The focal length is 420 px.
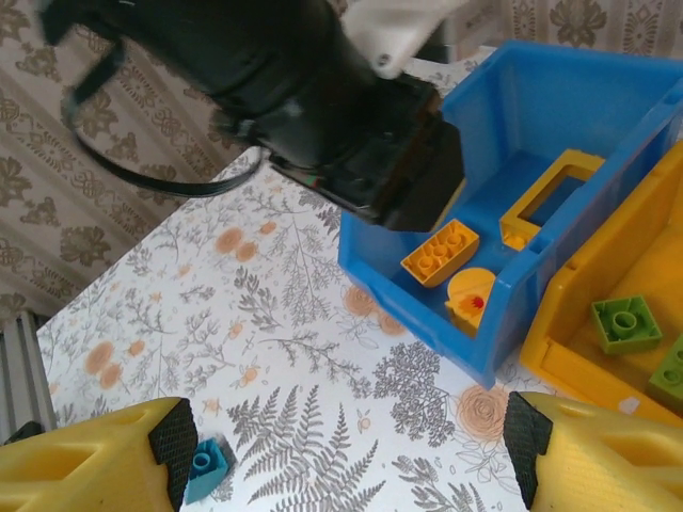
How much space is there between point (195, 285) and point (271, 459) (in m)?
0.239

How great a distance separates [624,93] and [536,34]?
0.963ft

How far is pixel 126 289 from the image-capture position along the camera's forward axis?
54.4 centimetres

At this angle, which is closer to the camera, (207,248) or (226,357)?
(226,357)

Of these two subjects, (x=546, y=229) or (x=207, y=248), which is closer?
(x=546, y=229)

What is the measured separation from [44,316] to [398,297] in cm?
58.1

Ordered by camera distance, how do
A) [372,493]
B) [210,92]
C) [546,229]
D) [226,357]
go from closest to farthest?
1. [210,92]
2. [546,229]
3. [372,493]
4. [226,357]

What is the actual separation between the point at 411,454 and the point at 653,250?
23.9 centimetres

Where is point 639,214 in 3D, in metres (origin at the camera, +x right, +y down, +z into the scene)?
(0.190, -0.026, 0.266)

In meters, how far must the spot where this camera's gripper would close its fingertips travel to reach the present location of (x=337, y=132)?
0.116

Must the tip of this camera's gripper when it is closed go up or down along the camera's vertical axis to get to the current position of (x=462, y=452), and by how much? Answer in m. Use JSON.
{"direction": "down", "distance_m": 0.100}

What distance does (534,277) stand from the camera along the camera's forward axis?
24.1 centimetres

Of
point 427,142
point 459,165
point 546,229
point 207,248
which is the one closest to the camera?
point 427,142

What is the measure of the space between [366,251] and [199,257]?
266 millimetres

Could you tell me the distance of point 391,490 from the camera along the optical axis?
28.9 centimetres

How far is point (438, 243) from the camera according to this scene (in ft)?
1.219

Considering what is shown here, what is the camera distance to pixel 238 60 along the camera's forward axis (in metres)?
0.134

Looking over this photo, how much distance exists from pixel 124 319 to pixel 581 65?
540mm

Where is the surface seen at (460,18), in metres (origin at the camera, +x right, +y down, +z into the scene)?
(0.053, -0.109, 0.190)

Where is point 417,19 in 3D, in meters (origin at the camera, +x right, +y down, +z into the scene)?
(0.032, -0.104, 0.182)

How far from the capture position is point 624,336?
0.273 m

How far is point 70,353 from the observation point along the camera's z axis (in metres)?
0.509

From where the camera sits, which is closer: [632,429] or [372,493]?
[632,429]

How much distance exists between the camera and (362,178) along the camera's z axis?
177 millimetres

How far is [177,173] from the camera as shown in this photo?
0.658 meters

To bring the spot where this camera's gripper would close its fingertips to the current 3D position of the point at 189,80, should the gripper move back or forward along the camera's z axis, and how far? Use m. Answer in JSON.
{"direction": "forward", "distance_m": 0.051}

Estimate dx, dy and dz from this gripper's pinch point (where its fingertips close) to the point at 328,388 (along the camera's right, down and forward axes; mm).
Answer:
(-15, 77, 259)
